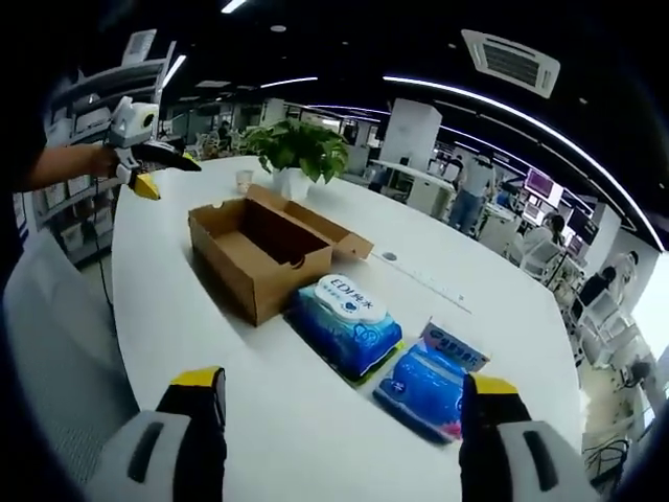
Distance between the spot at pixel <234, 392> and the spot at pixel <461, 132> please
(A) 4.28 m (B) 2.67 m (C) 6.87 m (D) 11.02 m
Answer: (C)
Depth check: is the spot at pixel <358, 212> in front of the spot at pixel <314, 325> from the camera's point of view?
(A) Yes (B) No
Answer: (B)
I'd like the distance from the camera to the spot at pixel <404, 150>.
(A) 4.72 m (B) 2.66 m
Answer: (A)
At what distance from the camera does the spot at pixel <461, 132> appear?
(A) 2.37 m (B) 4.62 m
Answer: (B)
4 m: is the spot at pixel <347, 109> farther than that from the camera?
(A) Yes (B) No
Answer: (A)
quick q: the spot at pixel <234, 392> under 0.4 m from the cam?
(A) No (B) Yes
Answer: (B)
Estimate the camera's range to the spot at pixel <420, 118>.
(A) 2.25 m (B) 4.26 m
Answer: (B)
